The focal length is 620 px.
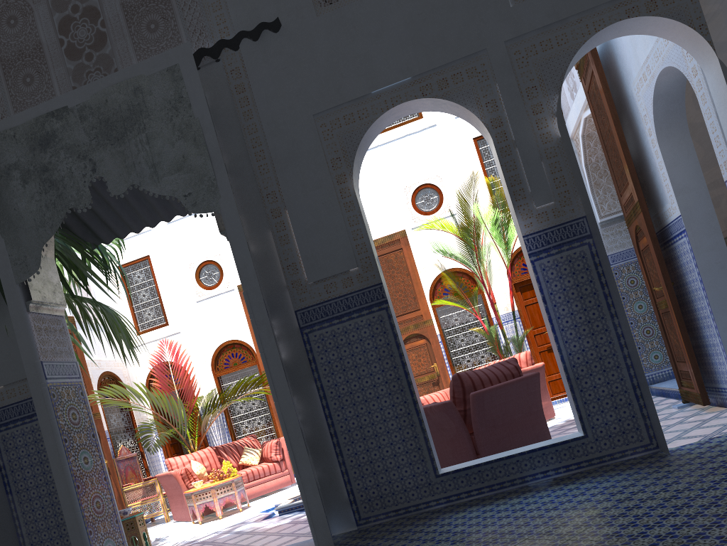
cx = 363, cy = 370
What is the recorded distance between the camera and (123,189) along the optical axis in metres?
2.92

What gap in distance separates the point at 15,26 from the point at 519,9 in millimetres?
2630

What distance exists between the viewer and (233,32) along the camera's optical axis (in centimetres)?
312

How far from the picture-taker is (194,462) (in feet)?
21.5

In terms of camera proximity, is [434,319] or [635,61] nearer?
[635,61]

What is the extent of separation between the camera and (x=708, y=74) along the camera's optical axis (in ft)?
8.85

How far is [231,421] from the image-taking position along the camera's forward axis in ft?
26.4

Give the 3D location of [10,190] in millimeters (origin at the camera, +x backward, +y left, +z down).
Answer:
(-3007, 1708, -872)

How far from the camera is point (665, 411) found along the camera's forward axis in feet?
14.5

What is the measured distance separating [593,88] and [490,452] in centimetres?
262

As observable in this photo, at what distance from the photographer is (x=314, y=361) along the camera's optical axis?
3051mm

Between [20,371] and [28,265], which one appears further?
[20,371]

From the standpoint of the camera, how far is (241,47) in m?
3.10

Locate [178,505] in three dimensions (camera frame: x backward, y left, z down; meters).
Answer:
(-6.42, 1.91, 1.39)

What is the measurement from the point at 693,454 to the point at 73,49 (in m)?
3.59

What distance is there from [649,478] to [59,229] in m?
3.60

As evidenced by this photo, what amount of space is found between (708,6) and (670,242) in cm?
500

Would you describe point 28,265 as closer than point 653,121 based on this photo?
Yes

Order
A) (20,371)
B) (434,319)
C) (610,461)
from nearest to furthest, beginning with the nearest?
(610,461)
(20,371)
(434,319)

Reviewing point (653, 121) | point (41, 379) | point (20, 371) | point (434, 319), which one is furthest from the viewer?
point (434, 319)

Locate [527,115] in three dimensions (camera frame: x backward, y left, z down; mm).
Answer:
(-2865, -757, -1177)

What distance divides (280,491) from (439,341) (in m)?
2.58

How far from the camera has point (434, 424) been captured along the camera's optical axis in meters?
3.65
